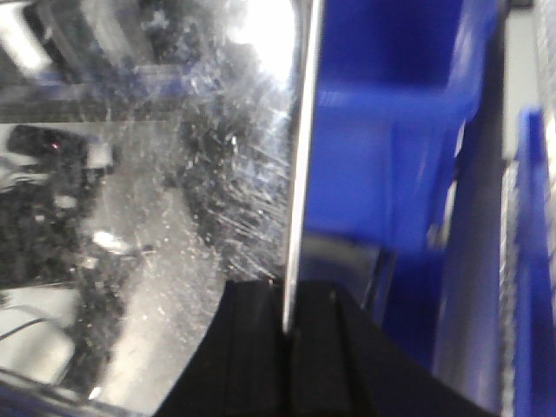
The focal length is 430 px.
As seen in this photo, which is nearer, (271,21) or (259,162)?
(259,162)

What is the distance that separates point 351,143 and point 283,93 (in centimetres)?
5.9

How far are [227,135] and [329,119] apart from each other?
0.243 feet

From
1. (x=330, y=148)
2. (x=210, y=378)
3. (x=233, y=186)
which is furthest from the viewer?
(x=330, y=148)

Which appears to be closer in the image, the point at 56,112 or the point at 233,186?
the point at 233,186

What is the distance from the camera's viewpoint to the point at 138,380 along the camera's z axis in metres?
0.265

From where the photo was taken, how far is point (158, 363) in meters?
0.254

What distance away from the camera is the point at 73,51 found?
405 mm

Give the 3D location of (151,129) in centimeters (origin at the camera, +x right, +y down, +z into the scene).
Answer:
(-8.7, -4.6, 30.1)

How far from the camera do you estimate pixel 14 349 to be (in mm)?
296

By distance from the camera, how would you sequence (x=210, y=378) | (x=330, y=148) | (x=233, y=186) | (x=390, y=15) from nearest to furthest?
(x=210, y=378), (x=233, y=186), (x=330, y=148), (x=390, y=15)

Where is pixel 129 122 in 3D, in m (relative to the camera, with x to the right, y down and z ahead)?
(-0.106, -0.052, 0.310)

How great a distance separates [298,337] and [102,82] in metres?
0.330

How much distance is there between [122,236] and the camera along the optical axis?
28.4cm

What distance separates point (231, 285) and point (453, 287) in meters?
0.235

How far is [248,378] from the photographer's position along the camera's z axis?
0.076 m

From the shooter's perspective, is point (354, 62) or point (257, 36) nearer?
point (257, 36)

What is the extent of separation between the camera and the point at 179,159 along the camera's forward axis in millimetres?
272

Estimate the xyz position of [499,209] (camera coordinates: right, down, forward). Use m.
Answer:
(0.161, 0.011, 0.309)

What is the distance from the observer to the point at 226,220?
0.223 m

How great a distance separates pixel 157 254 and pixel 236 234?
0.240ft

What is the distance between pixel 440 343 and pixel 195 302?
0.162 m

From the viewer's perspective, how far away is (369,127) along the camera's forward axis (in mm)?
269
